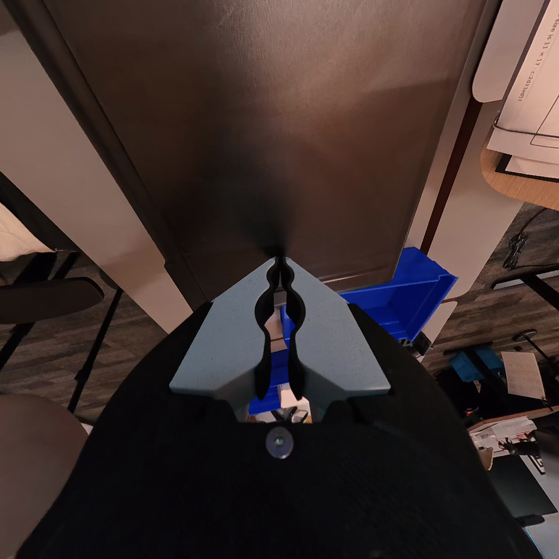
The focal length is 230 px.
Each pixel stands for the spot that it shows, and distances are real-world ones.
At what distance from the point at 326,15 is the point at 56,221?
1.348 feet

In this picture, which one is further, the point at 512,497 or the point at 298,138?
the point at 512,497

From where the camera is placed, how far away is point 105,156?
0.104m

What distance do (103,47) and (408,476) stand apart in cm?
15.1

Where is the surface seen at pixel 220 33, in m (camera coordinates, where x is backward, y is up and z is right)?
(-0.082, 0.086, -0.021)

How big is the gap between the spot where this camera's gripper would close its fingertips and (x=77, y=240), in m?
0.368

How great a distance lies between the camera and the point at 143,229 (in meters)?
0.357

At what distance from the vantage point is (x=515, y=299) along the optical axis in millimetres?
2094

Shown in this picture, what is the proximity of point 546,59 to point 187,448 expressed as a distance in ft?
1.090

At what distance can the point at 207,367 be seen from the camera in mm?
69

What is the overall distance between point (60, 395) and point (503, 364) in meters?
4.543

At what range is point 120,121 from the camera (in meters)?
0.096

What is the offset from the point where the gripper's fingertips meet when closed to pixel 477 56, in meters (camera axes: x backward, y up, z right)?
(-0.115, 0.241, 0.226)

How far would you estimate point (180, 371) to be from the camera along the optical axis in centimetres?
6.8

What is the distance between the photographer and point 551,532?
3771mm

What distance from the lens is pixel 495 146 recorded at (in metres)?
0.238

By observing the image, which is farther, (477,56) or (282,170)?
(477,56)

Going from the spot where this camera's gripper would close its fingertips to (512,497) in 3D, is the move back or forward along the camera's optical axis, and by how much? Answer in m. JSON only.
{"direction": "forward", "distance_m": 3.304}

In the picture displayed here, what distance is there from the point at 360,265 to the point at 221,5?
0.146m

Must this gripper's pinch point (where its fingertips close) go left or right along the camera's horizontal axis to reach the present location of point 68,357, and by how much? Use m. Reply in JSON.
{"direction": "left", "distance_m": 1.602}

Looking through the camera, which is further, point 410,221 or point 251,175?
point 410,221

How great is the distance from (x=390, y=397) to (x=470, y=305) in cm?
258.9

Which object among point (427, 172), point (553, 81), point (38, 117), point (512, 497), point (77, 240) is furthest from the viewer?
point (512, 497)

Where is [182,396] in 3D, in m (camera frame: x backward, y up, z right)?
(-0.063, -0.031, -0.026)

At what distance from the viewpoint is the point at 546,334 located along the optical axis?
2754 mm

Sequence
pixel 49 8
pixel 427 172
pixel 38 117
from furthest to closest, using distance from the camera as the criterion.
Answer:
pixel 38 117
pixel 427 172
pixel 49 8

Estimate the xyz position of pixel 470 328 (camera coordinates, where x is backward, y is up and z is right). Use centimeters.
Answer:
(-237.8, -49.4, 194.1)
